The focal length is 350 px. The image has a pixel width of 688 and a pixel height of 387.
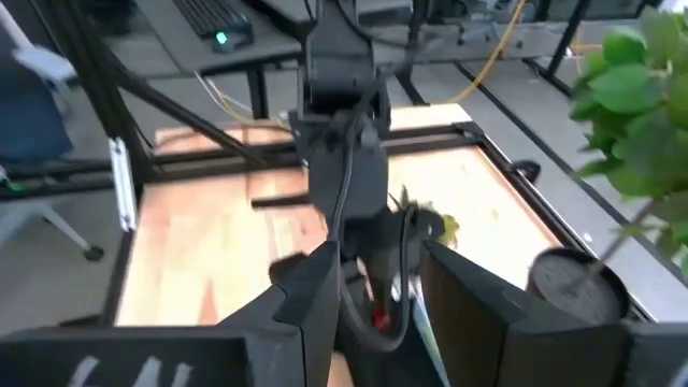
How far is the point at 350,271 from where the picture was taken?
307 millimetres

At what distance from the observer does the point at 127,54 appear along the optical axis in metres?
3.034

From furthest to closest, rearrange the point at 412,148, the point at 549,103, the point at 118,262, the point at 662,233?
1. the point at 549,103
2. the point at 412,148
3. the point at 118,262
4. the point at 662,233

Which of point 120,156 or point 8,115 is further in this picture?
point 8,115

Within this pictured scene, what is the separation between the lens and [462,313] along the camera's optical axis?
0.074 meters

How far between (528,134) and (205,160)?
7.974ft

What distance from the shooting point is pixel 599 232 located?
1904 mm

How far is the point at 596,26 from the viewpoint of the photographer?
3861 millimetres

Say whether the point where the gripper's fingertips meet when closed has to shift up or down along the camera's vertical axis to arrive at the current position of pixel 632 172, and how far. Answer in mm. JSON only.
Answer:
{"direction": "up", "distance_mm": 34}

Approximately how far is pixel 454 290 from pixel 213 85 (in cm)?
290.2

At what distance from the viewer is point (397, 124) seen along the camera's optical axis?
0.873 meters

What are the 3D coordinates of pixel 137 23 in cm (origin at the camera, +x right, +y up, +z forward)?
(-212.4, 169.2, 342.5)

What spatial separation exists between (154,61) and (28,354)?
355.2 cm

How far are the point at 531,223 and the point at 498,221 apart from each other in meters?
0.066

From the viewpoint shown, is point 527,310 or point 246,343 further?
point 527,310

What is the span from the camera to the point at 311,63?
0.298m

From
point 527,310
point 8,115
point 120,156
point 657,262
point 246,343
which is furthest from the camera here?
point 657,262

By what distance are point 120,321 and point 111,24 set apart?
392.9 centimetres

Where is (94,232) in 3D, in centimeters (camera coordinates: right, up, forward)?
(-118.5, -18.1, 159.2)

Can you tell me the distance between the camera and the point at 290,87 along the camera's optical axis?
2673mm

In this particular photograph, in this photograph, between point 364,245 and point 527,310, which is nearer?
point 527,310

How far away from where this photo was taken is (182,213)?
0.619m

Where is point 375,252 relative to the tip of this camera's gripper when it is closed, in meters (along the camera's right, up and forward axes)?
(0.011, -0.031, 0.188)

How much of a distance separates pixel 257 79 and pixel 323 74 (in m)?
1.493

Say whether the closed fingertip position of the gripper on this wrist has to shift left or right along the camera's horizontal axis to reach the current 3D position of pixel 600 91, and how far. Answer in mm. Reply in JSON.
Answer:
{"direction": "right", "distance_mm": 177}

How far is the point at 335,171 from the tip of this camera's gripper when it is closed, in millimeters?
163

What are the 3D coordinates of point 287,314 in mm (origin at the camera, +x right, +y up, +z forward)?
(-11, -21, 62)
